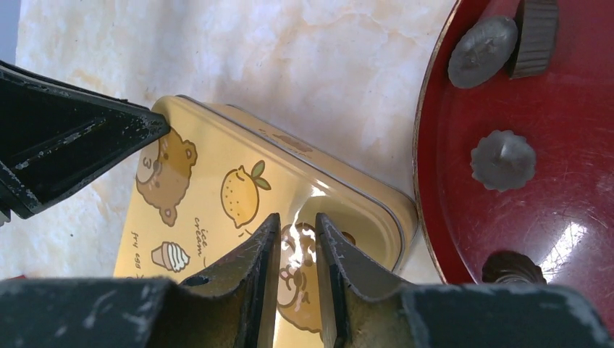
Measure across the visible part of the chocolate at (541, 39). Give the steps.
Actual size ≈ 1.6 cm
Endpoints: (519, 37), (556, 41)
Apparent size = sqrt((556 - 519)^2 + (41 - 37)^2) = 37 px
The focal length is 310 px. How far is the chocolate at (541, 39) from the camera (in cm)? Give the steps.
Depth = focal length * actual size / apparent size = 310 * 1.6 / 37 = 13.4 cm
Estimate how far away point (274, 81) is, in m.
0.231
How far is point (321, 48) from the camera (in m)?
0.213
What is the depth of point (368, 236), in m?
0.144
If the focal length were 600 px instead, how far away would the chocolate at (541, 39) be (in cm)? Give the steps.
Depth = focal length * actual size / apparent size = 600 * 1.6 / 37 = 25.9 cm
